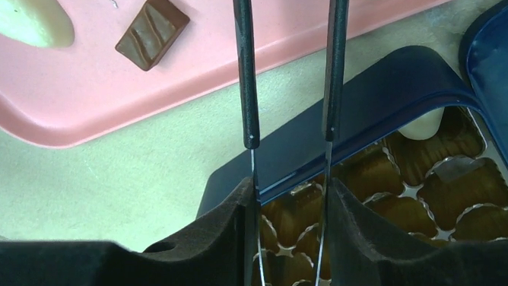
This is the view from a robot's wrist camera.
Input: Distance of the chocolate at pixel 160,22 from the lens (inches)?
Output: 6.2 in
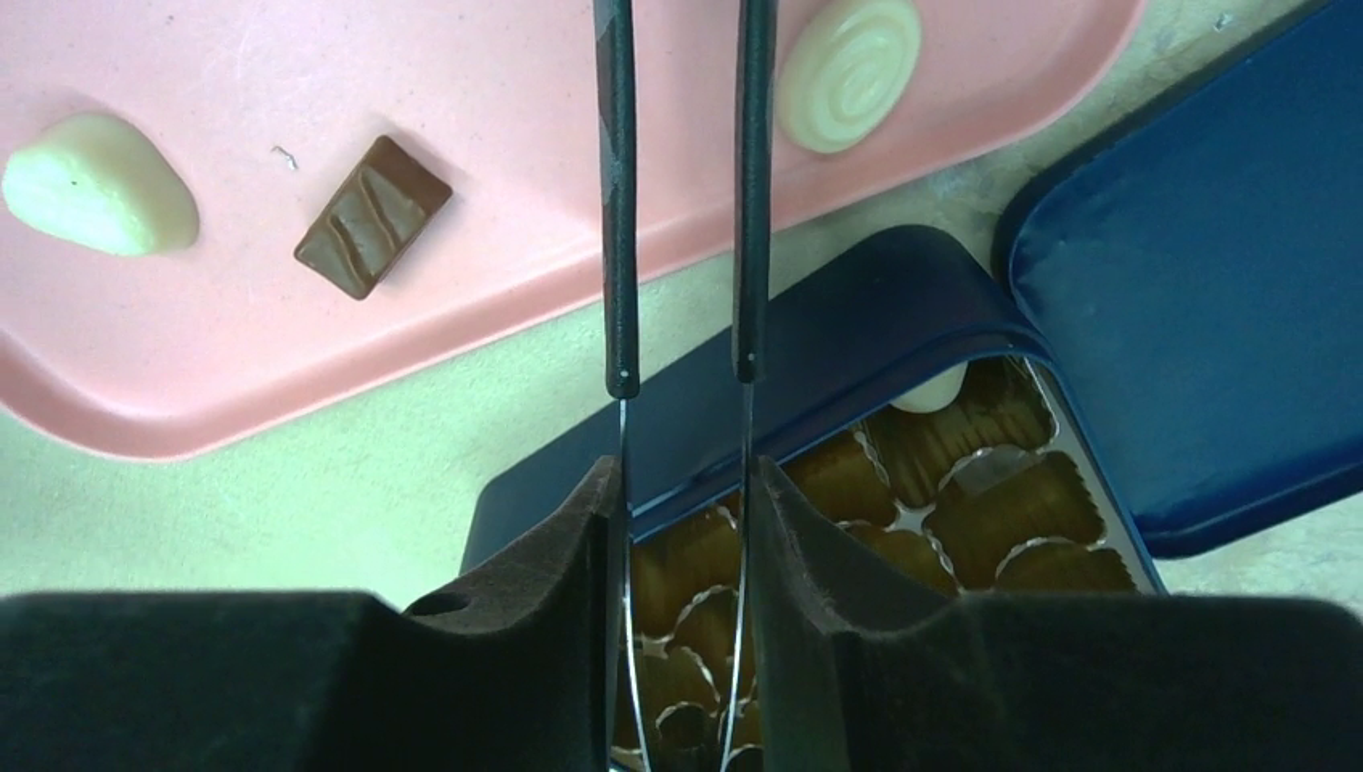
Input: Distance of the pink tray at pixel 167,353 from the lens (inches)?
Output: 7.7 in
